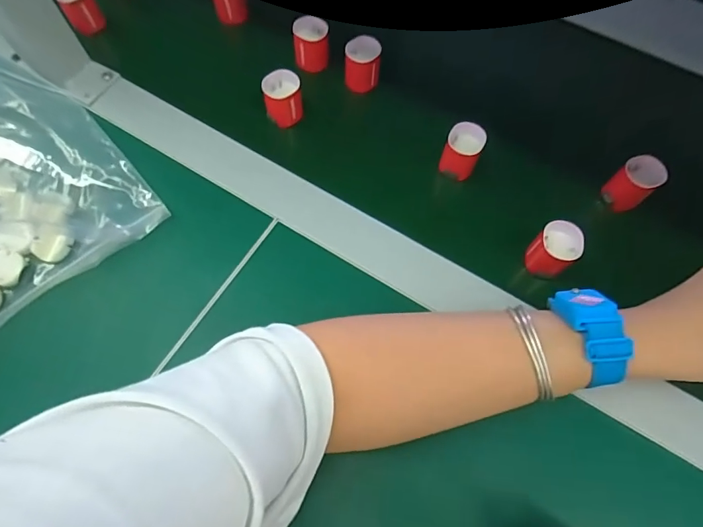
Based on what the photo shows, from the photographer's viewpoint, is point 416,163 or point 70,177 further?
point 416,163

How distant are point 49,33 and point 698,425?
54.8 centimetres

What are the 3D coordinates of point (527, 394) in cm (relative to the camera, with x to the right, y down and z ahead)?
(9.9, 7.3, 25.0)

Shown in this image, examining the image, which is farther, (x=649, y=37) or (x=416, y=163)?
(x=649, y=37)

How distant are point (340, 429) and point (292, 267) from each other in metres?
0.131

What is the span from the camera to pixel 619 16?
0.695 metres

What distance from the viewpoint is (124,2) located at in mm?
451

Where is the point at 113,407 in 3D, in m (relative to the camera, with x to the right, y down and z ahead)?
(-0.084, 0.051, 0.157)

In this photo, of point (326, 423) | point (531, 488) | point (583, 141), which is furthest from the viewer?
point (583, 141)

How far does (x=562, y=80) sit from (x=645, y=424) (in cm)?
44.2

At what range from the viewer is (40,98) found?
37.4 cm

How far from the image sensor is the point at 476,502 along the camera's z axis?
0.887 ft

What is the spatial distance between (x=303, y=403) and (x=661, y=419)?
23.8cm

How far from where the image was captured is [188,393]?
0.180 meters

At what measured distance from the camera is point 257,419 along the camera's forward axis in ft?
0.606

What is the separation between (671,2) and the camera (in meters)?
0.638

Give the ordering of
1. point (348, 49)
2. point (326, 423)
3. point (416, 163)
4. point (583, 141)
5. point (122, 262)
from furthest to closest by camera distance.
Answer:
1. point (583, 141)
2. point (416, 163)
3. point (348, 49)
4. point (122, 262)
5. point (326, 423)

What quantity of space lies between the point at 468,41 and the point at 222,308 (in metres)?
0.507

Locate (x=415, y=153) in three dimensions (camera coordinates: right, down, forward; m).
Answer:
(0.073, -0.125, 0.509)

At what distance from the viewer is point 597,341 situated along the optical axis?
24.4 cm

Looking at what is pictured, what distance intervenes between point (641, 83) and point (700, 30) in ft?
0.743

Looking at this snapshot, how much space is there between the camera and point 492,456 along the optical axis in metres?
0.278

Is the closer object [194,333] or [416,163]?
[194,333]
